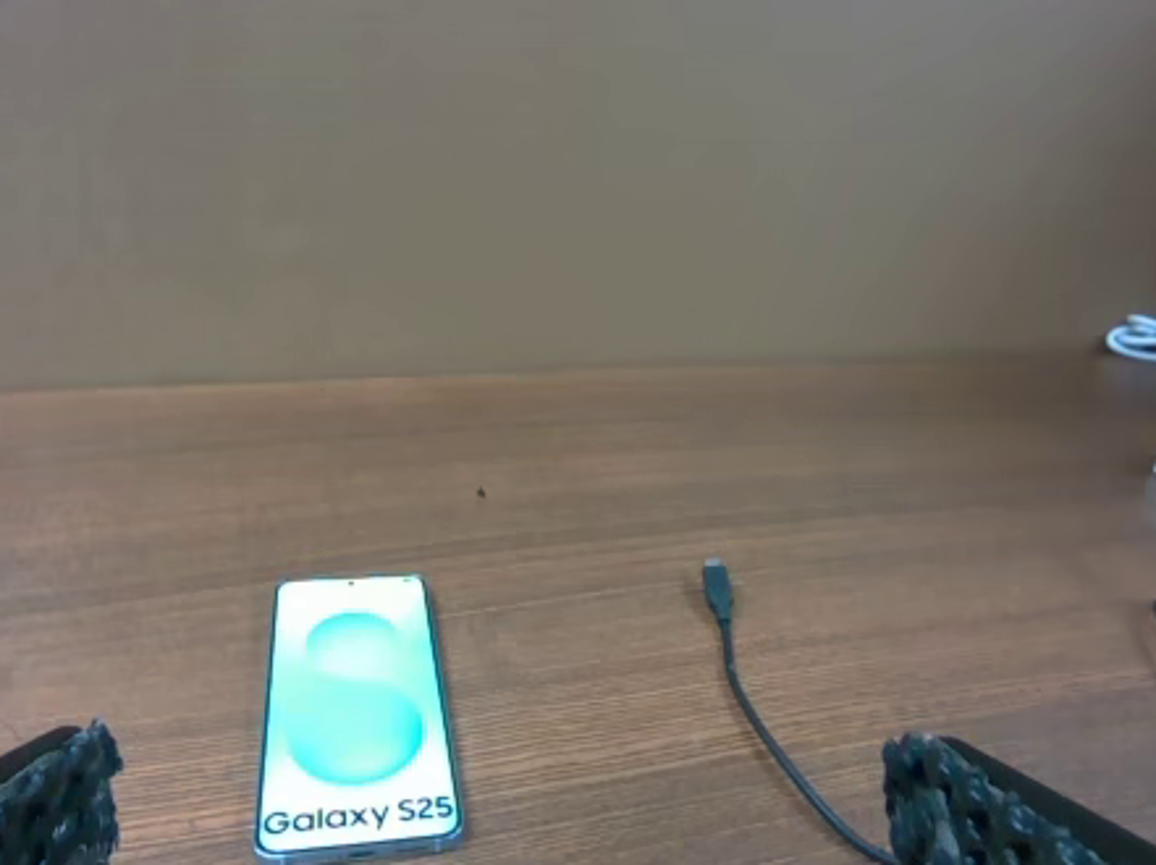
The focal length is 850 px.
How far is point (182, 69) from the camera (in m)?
0.500
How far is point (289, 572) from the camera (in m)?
0.414
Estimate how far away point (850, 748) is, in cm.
34.0
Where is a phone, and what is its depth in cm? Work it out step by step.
Position in the image: (355, 800)
Edge pixels: (265, 725), (445, 716)
Size in pixels = √((445 − 265)² + (725 − 716)²) = 180 px
Physical size ≈ 6.8 cm
Depth = focal length × physical size / size in pixels = 850 × 6.8 / 180 = 32.1 cm
